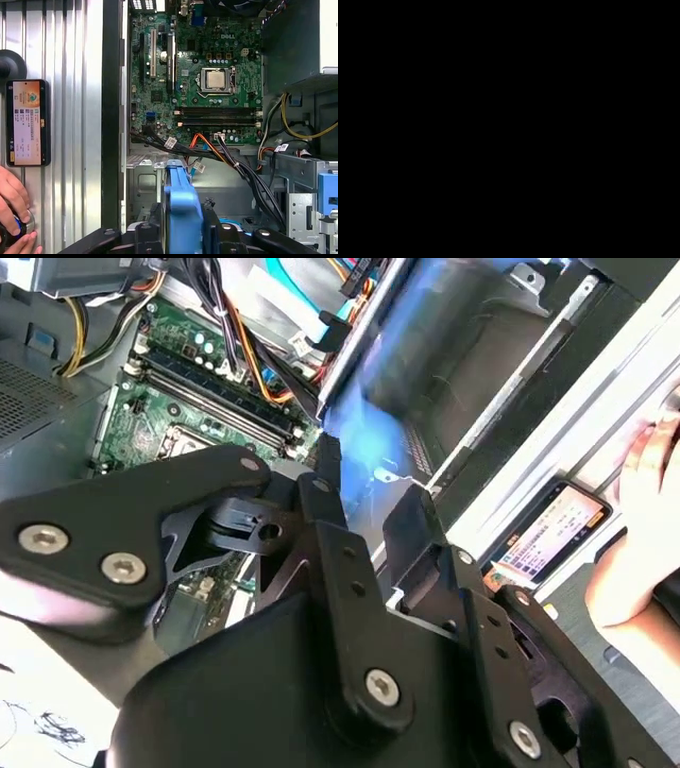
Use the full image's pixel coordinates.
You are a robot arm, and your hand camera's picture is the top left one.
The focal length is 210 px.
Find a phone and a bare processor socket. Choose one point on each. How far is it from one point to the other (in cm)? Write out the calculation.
Phone: pixel (27, 123), depth ≈ 39.2 cm
Bare processor socket: pixel (216, 79), depth ≈ 38.5 cm
Difference across the image ≈ 36.4 cm
Depth difference = 39.2 − 38.5 = 0.7 cm
Distance = √(difference across the image² + depth difference²) = √(36.4² + 0.7²) = 36.4 cm
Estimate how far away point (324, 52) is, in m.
0.249
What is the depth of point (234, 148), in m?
0.395
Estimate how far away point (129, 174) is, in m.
0.365
